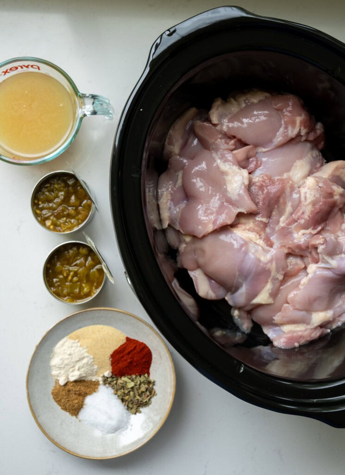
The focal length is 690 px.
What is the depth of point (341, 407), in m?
0.632
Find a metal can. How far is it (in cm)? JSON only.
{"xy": [62, 202], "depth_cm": 74.9}
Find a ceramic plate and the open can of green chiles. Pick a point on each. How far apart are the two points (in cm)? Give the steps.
Ceramic plate: at (82, 431), depth ≈ 76.8 cm
Open can of green chiles: at (75, 272), depth ≈ 75.4 cm
Difference across the image ≈ 17.6 cm
Depth difference = 76.8 − 75.4 = 1.4 cm
Straight-line distance = √(difference across the image² + depth difference²) = √(17.6² + 1.4²) = 17.7 cm
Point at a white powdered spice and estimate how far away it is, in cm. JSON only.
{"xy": [72, 362], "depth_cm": 75.5}
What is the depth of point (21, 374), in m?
0.779
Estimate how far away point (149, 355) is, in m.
0.759
